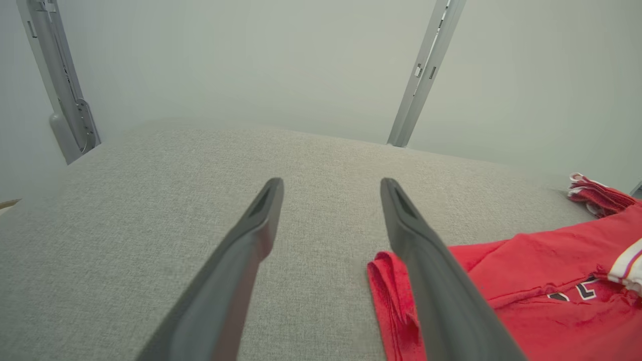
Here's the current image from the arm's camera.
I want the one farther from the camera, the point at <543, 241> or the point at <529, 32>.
the point at <529, 32>
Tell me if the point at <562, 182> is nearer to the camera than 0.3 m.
no
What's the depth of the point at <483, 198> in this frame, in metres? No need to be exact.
about 0.38 m
